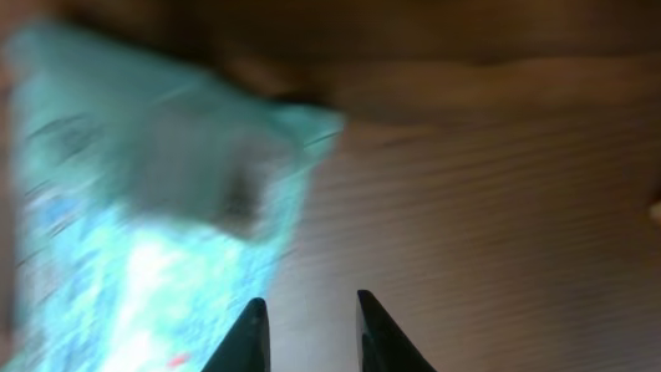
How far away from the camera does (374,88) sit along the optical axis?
0.432 feet

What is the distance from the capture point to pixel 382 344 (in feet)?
0.234

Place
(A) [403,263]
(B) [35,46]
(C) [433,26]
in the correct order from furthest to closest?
(A) [403,263] > (C) [433,26] > (B) [35,46]

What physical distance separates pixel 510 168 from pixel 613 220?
0.193 ft

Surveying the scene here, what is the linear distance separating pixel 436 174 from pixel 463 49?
0.043 m

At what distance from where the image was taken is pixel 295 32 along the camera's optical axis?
0.119 meters

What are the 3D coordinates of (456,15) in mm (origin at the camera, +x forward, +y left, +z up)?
(129, -39, 54)

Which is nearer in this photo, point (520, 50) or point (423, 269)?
point (520, 50)

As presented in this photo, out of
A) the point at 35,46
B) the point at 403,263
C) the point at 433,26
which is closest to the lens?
the point at 35,46

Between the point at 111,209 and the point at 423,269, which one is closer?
the point at 111,209

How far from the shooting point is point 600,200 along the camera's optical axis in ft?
0.561

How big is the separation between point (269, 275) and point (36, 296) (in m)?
0.079

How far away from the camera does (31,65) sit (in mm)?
102

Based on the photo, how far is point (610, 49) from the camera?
14.7 cm

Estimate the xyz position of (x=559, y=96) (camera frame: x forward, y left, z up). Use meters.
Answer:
(0.149, -0.081, 0.032)

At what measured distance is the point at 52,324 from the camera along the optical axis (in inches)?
5.27

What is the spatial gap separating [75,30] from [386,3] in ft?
0.294

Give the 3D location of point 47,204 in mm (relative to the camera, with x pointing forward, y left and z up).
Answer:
(118, 87, -6)

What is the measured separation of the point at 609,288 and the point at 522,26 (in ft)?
0.423

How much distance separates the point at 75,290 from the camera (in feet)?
0.422

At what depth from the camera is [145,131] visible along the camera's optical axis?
0.113m

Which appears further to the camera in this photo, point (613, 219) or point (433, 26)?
point (613, 219)

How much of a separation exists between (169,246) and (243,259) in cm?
2.5
